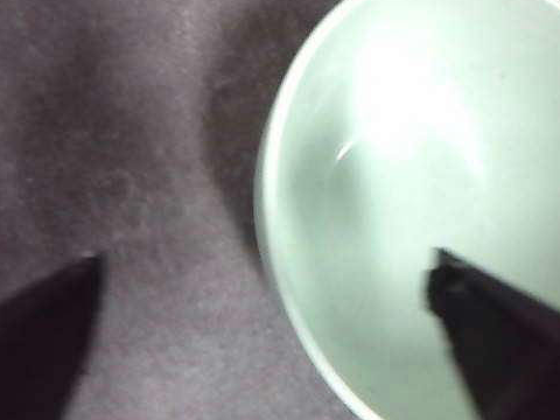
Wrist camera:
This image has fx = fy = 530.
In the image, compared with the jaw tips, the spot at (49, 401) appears lower.
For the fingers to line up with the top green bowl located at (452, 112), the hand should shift 6.8 cm to the right.
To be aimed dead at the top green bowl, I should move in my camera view up.
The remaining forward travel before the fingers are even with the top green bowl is 8.7 cm.
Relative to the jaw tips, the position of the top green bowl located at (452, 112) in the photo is higher.
